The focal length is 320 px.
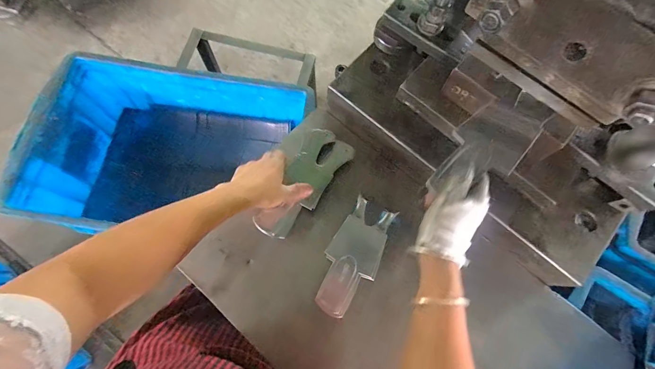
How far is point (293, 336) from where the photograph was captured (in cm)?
45.4

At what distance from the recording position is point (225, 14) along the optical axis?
1472 millimetres

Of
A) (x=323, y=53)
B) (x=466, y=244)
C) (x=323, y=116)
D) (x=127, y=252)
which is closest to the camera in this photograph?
(x=127, y=252)

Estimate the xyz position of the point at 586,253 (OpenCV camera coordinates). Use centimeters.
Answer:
(35.0, 9.4, 43.0)

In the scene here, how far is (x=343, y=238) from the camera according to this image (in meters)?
0.471

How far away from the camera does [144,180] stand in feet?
2.182

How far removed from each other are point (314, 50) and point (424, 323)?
1308 millimetres

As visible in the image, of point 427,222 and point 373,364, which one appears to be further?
point 373,364

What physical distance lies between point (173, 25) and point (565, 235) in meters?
1.721

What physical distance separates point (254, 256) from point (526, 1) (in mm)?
437

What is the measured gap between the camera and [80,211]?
2.105ft

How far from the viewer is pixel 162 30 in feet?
4.913

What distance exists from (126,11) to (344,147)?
5.235ft

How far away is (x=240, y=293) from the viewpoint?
1.541 ft

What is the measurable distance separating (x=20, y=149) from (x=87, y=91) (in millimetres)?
155

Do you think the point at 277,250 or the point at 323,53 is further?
the point at 323,53

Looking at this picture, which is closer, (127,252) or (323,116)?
(127,252)

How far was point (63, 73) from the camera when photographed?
568mm

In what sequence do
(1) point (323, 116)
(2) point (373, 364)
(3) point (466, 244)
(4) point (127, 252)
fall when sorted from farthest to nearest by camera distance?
1. (1) point (323, 116)
2. (2) point (373, 364)
3. (3) point (466, 244)
4. (4) point (127, 252)

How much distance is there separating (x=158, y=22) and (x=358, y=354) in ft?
5.645

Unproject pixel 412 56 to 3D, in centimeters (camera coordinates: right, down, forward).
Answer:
(13.9, -21.0, 52.1)

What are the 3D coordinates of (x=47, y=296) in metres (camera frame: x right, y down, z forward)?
(-0.234, 0.093, 0.266)

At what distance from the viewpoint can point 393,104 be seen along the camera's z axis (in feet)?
1.603
